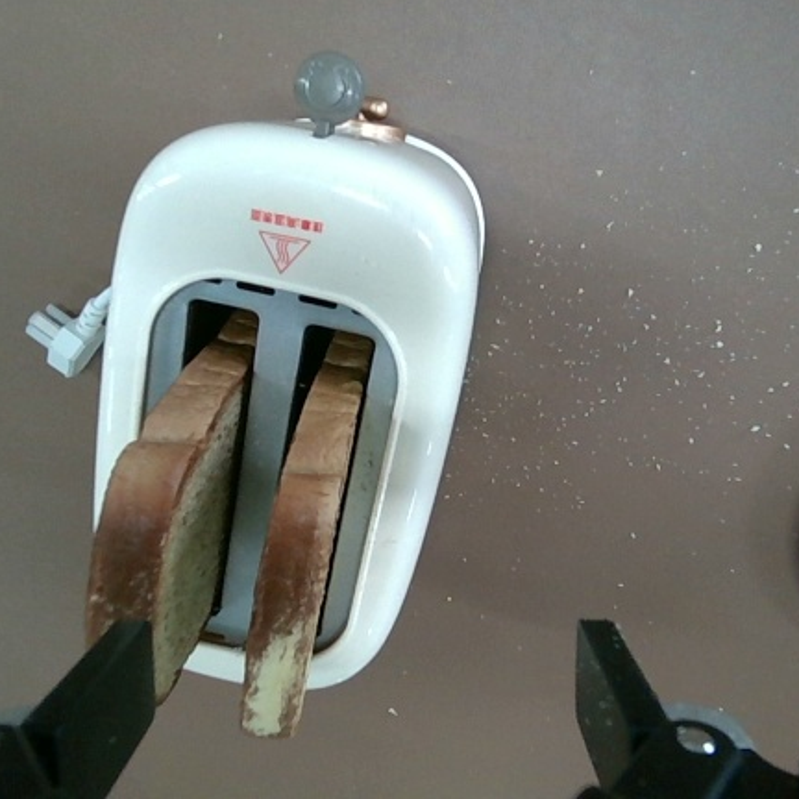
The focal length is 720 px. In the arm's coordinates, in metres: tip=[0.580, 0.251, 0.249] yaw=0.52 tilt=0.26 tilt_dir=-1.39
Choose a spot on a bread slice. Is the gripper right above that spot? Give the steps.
Bread slice: at (302, 531)
Where the gripper would land: (407, 451)
Gap right in the image ≈ -0.023 m
Gap up in the image ≈ 0.006 m, after correcting for the viewing angle (in raw pixels, the point is below the landing spot)
Image right, in the arm's axes = (cos(yaw), sin(yaw)) = (cos(0.52), sin(0.52)) = (0.868, 0.497)
Image up, in the arm's axes = (-sin(yaw), cos(yaw)) = (-0.497, 0.868)
Move = gap right · image right + gap up · image up = -0.023 · (0.868, 0.497) + 0.006 · (-0.497, 0.868) = (-0.023, -0.006) m
Goal = tip + move = (0.580, 0.251) + (-0.023, -0.006) = (0.557, 0.245) m
Distance to move = √((-0.023)² + (-0.006)²) = 0.024 m
Lined up (within 0.02 m)? 0.024 ≥ 0.02, so no
